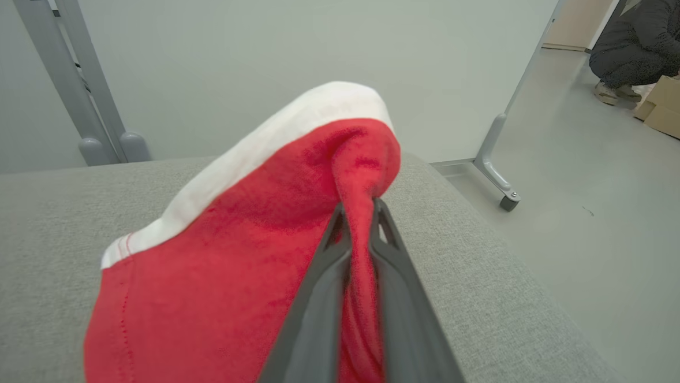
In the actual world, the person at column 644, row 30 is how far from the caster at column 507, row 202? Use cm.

189.1

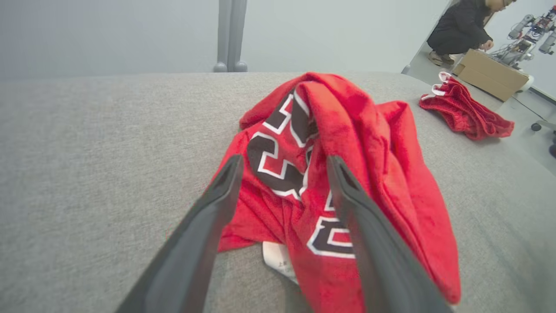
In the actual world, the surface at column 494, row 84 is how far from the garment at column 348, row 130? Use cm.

296.2

